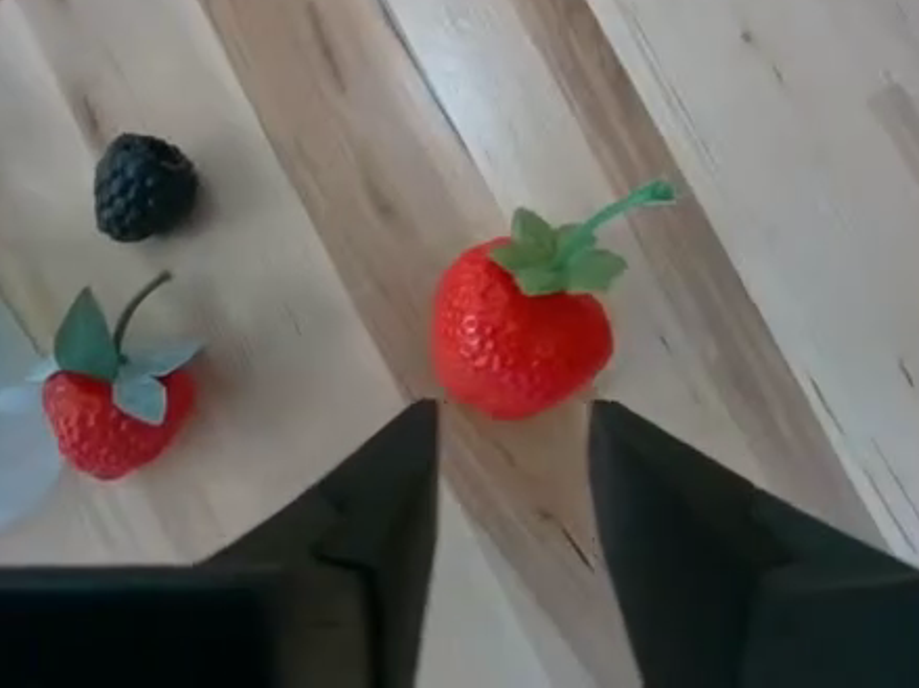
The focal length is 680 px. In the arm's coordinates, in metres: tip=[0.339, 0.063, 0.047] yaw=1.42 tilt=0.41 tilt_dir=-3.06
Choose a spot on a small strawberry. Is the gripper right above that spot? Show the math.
Small strawberry: at (524, 339)
Spot straight below the gripper: (531, 417)
Offset right in the picture ≈ -0.001 m
Offset up in the picture ≈ 0.016 m
Picture right, in the arm's axes = (cos(yaw), sin(yaw)) = (cos(1.42), sin(1.42)) = (0.150, 0.989)
Picture up, in the arm's axes = (-sin(yaw), cos(yaw)) = (-0.989, 0.150)
Move = offset right · picture right + offset up · picture up = -0.001 · (0.150, 0.989) + 0.016 · (-0.989, 0.150) = (-0.016, 0.001) m
New position = tip + move = (0.339, 0.063) + (-0.016, 0.001) = (0.323, 0.064) m
Length of the move = √((-0.016)² + 0.001²) = 0.016 m
Lined up (within 0.02 m)? 0.016 < 0.02, so yes
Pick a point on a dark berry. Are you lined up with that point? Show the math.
Dark berry: at (147, 182)
Spot straight below the gripper: (531, 417)
Offset right in the picture ≈ -0.088 m
Offset up in the picture ≈ 0.053 m
Picture right, in the arm's axes = (cos(yaw), sin(yaw)) = (cos(1.42), sin(1.42)) = (0.150, 0.989)
Picture up, in the arm's axes = (-sin(yaw), cos(yaw)) = (-0.989, 0.150)
Move = offset right · picture right + offset up · picture up = -0.088 · (0.150, 0.989) + 0.053 · (-0.989, 0.150) = (-0.066, -0.079) m
New position = tip + move = (0.339, 0.063) + (-0.066, -0.079) = (0.273, -0.016) m
Length of the move = √((-0.066)² + (-0.079)²) = 0.103 m
Lined up (within 0.02 m)? 0.103 ≥ 0.02, so no
